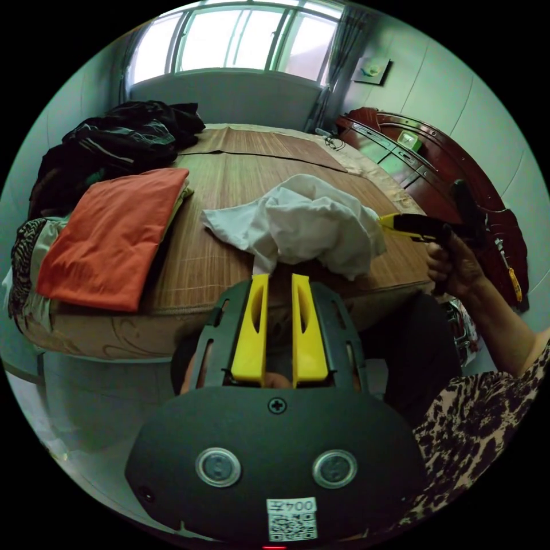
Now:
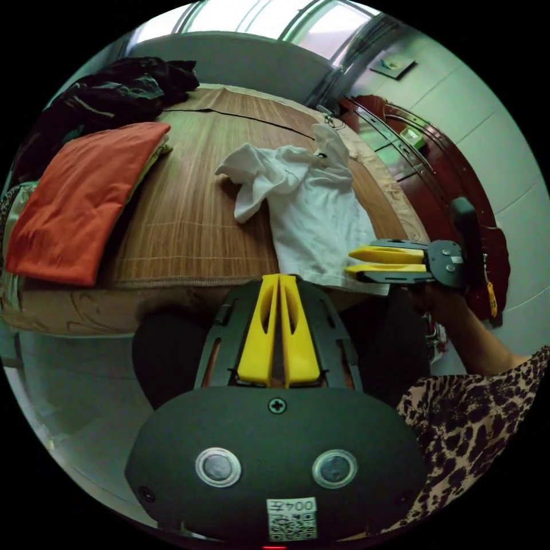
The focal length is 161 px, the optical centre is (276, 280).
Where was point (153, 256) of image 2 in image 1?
[189, 286]
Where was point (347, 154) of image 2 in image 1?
[351, 172]
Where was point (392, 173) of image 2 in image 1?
[397, 181]
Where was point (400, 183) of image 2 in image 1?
[407, 189]
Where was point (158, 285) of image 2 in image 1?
[195, 311]
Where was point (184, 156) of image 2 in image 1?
[205, 198]
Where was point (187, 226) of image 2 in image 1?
[216, 260]
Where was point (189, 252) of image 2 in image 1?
[221, 282]
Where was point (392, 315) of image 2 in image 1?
[417, 322]
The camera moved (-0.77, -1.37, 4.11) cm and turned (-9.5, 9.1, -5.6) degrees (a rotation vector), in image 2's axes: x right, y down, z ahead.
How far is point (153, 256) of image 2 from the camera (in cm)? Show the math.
Same point in image 1: (189, 286)
Lens distortion: too large to triangulate
Depth by eye ≈ 27.0 cm
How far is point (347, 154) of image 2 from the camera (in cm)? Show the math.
Same point in image 1: (351, 172)
Lens distortion: too large to triangulate
Depth by eye ≈ 59.6 cm
